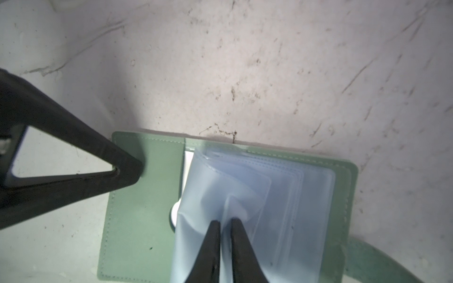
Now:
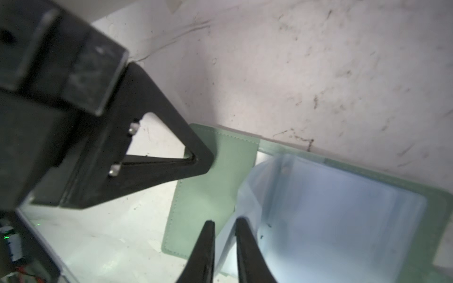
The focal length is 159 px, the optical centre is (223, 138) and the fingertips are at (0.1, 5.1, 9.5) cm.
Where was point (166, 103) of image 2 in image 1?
[45, 113]
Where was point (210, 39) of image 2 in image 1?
[126, 39]
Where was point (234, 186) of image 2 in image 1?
[167, 192]
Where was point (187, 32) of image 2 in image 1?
[102, 35]
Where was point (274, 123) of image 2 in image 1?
[199, 120]
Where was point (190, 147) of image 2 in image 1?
[104, 157]
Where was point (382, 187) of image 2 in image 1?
[298, 167]
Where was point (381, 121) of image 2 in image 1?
[291, 105]
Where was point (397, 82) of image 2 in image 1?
[299, 65]
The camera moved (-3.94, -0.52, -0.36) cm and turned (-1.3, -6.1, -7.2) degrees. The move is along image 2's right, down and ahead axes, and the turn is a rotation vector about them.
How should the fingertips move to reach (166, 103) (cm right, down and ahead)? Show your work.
In image 1: (45, 113)
Lens distortion: small
Without the rotation = (45, 113) rotated by (1.3, 6.1, 7.2) degrees = (83, 93)
Disparity in x = 83 - 166 = -83 px
Pixels from centre = 83 - 223 = -140 px
Depth = (focal length * move right - pixels from centre * move ahead) / disparity = (159 * (-3.94) - (-140) * (-0.36)) / (-83) = (-626.46 - 50.4) / (-83) = -676.86 / (-83) = 8.2 cm
Right of the camera = (x - centre x) * depth / focal length = (166 - 223) * 8.2 / 159 = -2.9 cm
Down from the camera = (y - centre y) * depth / focal length = (103 - 138) * 8.2 / 159 = -1.8 cm
From the fingertips = (right, down, depth) - fingertips = (-2.9, -1.8, 8.2) - (0.1, 5.1, 9.5) = (-3.0, -6.9, -1.3) cm
Is that point where the fingertips would close? no
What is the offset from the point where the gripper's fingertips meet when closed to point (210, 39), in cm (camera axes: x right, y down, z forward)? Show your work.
In image 1: (126, 39)
Lens distortion: small
Without the rotation = (126, 39) rotated by (1.3, 6.1, 7.2) degrees = (159, 29)
Disparity in x = 159 - 210 = -51 px
Pixels from centre = 159 - 223 = -64 px
Depth = (focal length * move right - pixels from centre * move ahead) / disparity = (159 * (-3.94) - (-64) * (-0.36)) / (-51) = (-626.46 - 23.04) / (-51) = -649.5 / (-51) = 12.7 cm
Right of the camera ~ -1.0 cm
Down from the camera ~ -7.4 cm
From the fingertips = (right, down, depth) - fingertips = (-1.0, -7.4, 12.7) - (0.1, 5.1, 9.5) = (-1.1, -12.5, 3.2) cm
Is that point where the fingertips would close? no
